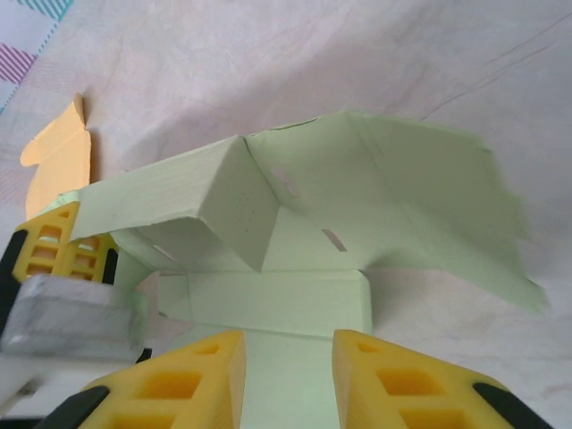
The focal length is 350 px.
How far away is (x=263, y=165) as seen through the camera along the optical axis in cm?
13.8

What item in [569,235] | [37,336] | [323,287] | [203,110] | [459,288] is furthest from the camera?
[203,110]

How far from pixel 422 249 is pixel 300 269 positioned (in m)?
0.073

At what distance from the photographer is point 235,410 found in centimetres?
8.1

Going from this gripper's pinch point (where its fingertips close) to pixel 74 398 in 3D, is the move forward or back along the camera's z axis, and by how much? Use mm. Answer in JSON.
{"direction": "back", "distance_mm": 32}

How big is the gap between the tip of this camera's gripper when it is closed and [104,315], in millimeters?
69

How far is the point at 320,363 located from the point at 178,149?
199mm

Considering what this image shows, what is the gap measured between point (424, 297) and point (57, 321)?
152 mm

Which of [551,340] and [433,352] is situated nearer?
[551,340]

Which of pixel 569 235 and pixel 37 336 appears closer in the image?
pixel 37 336

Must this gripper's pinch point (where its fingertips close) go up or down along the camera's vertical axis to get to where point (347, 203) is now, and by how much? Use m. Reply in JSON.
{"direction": "up", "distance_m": 0.040}

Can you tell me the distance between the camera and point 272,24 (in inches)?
9.16

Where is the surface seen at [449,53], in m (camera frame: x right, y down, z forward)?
(0.079, -0.077, 0.164)

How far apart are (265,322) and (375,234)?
103mm

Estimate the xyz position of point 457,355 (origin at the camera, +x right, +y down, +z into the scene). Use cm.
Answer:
(8.0, 6.4, 15.9)

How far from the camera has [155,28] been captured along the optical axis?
1.048 feet

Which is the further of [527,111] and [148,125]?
[148,125]

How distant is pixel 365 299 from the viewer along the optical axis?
0.183m

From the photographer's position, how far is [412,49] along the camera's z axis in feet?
0.575

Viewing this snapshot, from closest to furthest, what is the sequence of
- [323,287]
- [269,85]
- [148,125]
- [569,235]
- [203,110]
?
[569,235] < [323,287] < [269,85] < [203,110] < [148,125]

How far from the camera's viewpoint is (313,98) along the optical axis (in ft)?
0.691

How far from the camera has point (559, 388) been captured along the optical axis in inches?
5.38

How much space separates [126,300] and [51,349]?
0.027 meters

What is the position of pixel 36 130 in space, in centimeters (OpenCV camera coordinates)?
(-35.5, -12.4, 50.2)

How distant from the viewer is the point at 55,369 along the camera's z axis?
109 millimetres

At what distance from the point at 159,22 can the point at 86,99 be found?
15.1 centimetres

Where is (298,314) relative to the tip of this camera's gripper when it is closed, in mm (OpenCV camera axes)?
(9, 23, 115)
